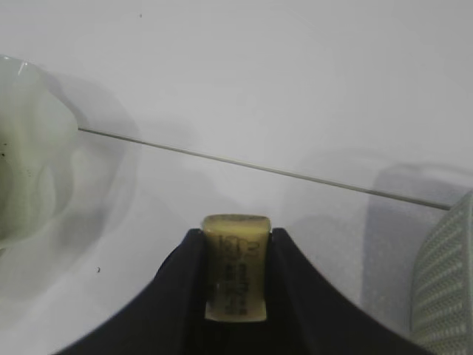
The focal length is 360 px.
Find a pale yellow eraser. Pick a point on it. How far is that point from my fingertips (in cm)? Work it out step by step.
Where the fingertips would meet: at (234, 240), depth ~ 12.1 cm
Pale yellow eraser: at (236, 270), depth ~ 11.3 cm
Forward = object depth - fingertip depth = 11.3 - 12.1 = -0.8 cm
Right of the fingertips ~ 0.1 cm
Down from the fingertips ~ 0.8 cm
Total distance = sqrt(forward**2 + right**2 + down**2) = sqrt((-0.8)**2 + 0.1**2 + 0.8**2) = 1.1 cm
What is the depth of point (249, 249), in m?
0.112
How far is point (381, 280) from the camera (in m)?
0.281
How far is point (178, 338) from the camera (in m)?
0.064
